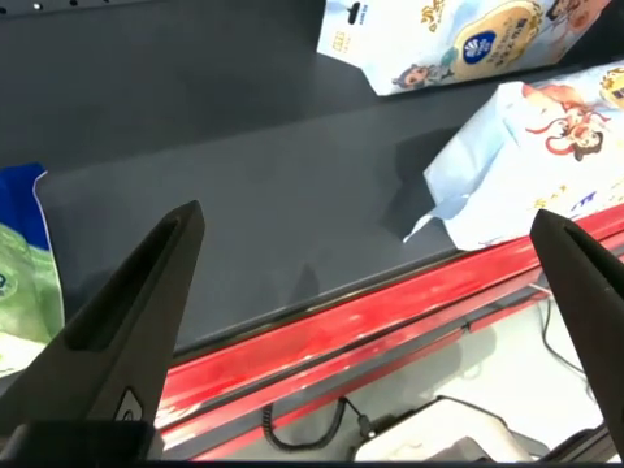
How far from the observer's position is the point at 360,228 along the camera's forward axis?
0.984ft

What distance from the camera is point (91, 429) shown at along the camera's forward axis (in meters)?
0.064

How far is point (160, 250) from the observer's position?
10.4 centimetres

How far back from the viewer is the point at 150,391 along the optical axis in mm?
89

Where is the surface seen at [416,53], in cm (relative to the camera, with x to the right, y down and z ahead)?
(7.7, -13.2, 31.5)

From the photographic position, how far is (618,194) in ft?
0.976

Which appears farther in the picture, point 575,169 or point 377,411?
point 377,411

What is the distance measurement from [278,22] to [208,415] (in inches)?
12.21

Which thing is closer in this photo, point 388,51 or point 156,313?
point 156,313

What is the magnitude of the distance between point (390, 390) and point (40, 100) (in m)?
1.028

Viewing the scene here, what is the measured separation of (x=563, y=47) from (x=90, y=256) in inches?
16.18

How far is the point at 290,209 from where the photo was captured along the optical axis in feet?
0.977

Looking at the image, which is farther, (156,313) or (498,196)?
(498,196)

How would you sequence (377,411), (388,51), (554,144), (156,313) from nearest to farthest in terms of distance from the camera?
(156,313) < (554,144) < (388,51) < (377,411)

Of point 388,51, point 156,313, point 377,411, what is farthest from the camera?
point 377,411

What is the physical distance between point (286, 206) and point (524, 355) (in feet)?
3.769

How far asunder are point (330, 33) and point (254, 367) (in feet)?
0.846

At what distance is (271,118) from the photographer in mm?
328

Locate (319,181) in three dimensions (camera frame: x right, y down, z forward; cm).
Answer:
(0.5, -3.8, 31.1)

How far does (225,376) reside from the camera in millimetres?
256

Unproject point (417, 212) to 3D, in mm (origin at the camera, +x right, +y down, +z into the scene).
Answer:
(77, -16, 313)

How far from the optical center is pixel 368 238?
29.8cm

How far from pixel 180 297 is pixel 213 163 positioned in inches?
8.29
